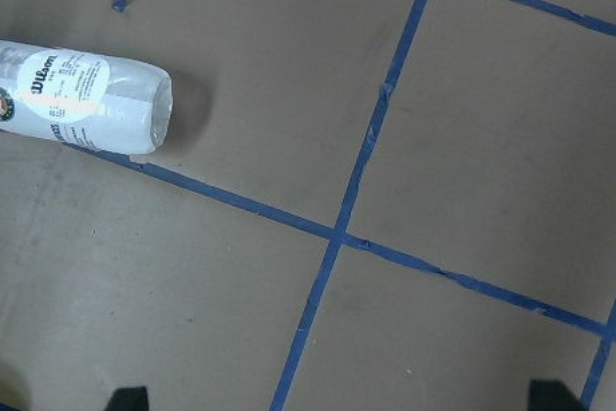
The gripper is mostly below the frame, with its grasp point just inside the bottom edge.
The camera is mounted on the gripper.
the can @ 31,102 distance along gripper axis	12.3 inches
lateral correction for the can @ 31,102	Left
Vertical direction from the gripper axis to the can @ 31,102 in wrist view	Up
